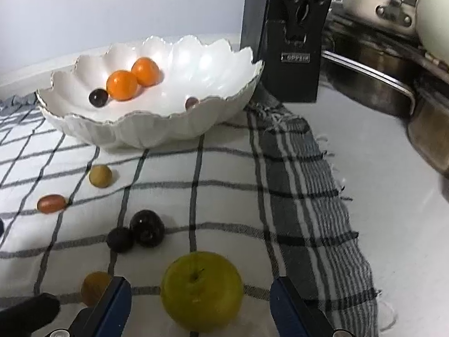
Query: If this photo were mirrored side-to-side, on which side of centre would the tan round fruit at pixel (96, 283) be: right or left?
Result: Right
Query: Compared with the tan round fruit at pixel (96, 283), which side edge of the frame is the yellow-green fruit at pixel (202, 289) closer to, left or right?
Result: Right
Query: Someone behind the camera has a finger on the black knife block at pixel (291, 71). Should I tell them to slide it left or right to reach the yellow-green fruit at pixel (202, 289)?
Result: Left
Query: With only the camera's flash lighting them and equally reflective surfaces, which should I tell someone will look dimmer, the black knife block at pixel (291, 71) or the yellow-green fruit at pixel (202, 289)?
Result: The black knife block
